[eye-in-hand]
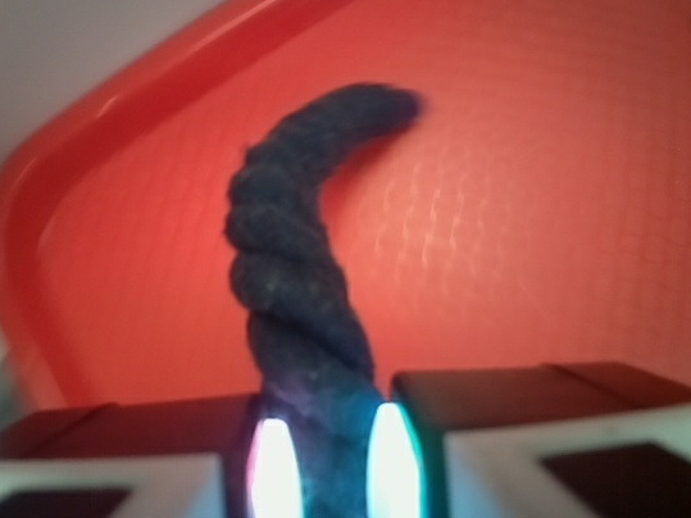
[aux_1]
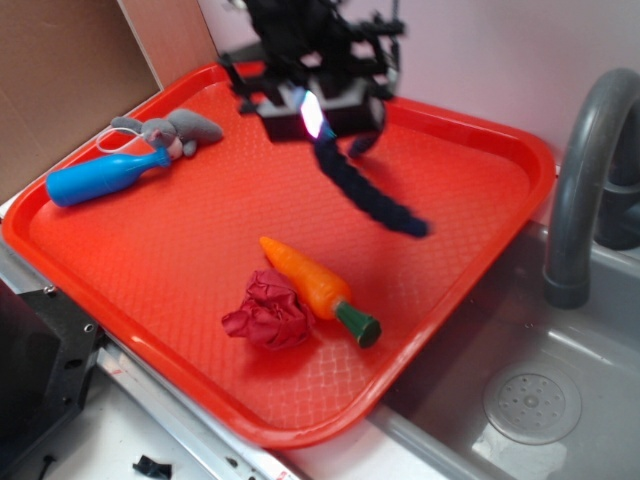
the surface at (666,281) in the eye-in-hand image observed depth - 5.9 inches
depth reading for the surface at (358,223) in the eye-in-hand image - 6.1 inches
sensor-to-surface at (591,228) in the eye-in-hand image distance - 5.9 inches
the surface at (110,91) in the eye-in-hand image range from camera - 6.2 inches
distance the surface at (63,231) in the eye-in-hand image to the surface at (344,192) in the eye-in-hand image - 4.4 inches
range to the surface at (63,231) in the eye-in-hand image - 6.3 inches
